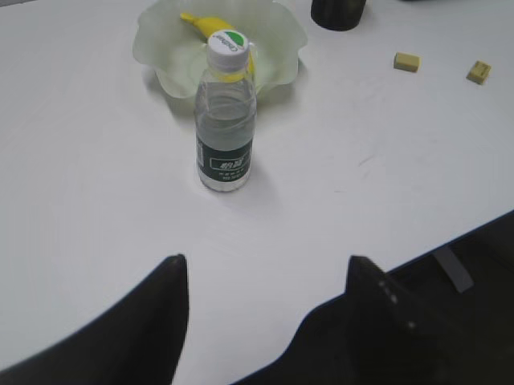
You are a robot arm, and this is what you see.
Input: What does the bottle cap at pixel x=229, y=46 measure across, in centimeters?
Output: Roughly 3 centimeters.
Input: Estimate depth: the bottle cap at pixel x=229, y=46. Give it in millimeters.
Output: Depth: 293 millimeters.
